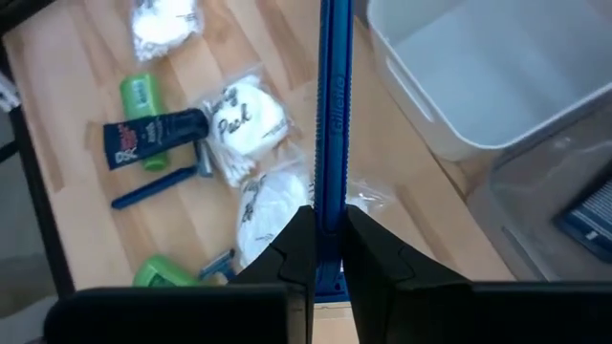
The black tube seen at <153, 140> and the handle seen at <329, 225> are 236 mm apart.
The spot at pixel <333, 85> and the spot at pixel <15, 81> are 470 mm apart.
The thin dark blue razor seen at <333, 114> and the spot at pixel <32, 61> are 463 mm apart.
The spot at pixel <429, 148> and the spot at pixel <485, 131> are 47 mm apart.
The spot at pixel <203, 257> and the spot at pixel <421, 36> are 288 mm apart.
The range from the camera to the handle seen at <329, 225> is 101 mm.
